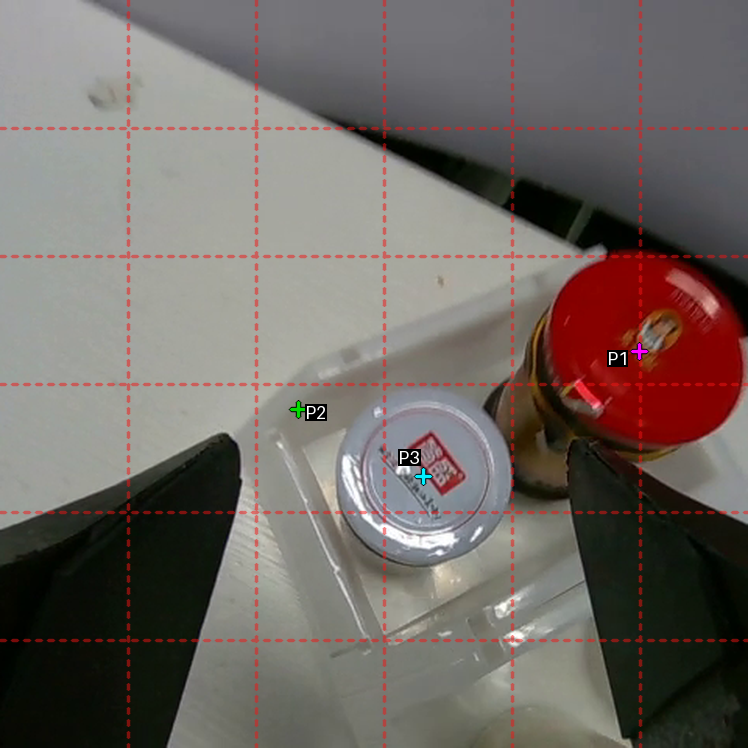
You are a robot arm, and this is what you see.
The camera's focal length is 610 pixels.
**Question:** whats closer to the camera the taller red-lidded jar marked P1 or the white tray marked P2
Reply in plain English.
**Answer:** The taller red-lidded jar, it seems.

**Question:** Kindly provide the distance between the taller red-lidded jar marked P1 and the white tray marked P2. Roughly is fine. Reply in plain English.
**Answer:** The distance is about 13 centimeters.

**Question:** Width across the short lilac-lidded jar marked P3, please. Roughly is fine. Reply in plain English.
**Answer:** My estimate is 6 centimeters.

